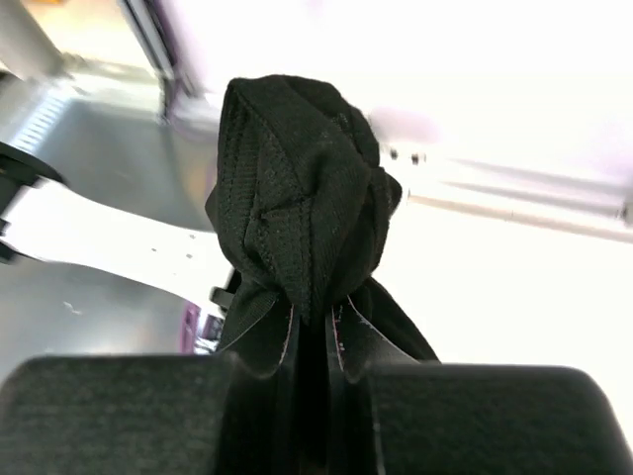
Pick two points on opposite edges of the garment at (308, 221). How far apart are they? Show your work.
True span ≈ 5.5 cm
Edge pixels: (217, 230), (391, 213)
Apparent span = sqrt((391 - 217)^2 + (230 - 213)^2) = 175 px
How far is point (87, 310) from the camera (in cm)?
44.8
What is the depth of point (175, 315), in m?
0.441
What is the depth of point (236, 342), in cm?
8.6
